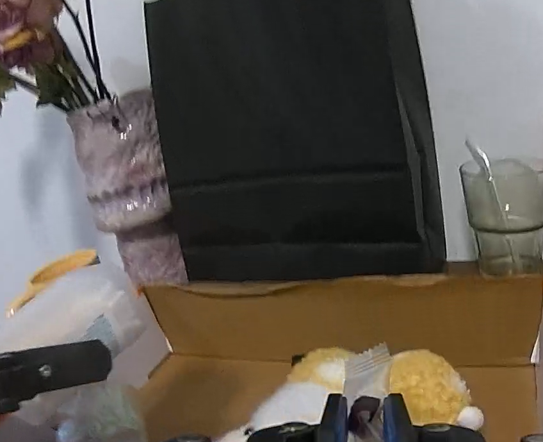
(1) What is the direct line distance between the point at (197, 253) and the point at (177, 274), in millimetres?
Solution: About 79 millimetres
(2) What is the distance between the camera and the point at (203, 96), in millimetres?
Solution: About 443 millimetres
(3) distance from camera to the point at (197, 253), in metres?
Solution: About 0.500 metres
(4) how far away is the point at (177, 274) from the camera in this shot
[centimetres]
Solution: About 56.4 centimetres
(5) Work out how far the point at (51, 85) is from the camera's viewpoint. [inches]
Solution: About 20.1 inches
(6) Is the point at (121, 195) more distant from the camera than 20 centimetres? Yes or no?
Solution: Yes
